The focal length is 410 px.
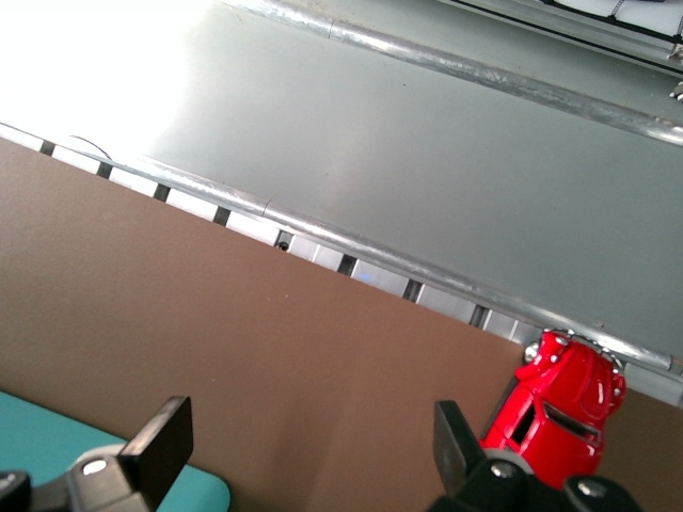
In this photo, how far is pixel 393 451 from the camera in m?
0.231

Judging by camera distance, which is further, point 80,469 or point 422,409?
point 422,409

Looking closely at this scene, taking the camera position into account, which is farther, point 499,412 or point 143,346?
point 143,346

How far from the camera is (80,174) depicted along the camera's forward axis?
249 millimetres

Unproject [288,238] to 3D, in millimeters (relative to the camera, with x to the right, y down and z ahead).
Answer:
(-33, -12, 245)

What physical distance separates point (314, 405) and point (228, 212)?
12.3 centimetres

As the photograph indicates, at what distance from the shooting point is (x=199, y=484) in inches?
8.68

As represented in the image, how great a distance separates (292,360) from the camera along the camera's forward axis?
0.237 meters

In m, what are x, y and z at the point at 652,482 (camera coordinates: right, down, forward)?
(0.167, 0.121, 0.222)

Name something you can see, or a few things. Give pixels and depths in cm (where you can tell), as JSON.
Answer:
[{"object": "blue box", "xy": [38, 440], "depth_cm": 21.0}, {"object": "red beetle toy", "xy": [559, 405], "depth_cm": 19.8}, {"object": "metal table rail", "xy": [352, 250]}]

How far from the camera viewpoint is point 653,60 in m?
0.858

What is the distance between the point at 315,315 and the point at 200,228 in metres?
0.085

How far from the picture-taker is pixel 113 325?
245 mm

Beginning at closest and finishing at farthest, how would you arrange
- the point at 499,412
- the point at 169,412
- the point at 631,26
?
the point at 169,412, the point at 499,412, the point at 631,26

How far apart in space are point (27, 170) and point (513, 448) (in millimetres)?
318

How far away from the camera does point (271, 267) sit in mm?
239

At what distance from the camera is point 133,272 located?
0.804 feet

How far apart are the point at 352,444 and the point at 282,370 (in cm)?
5.8
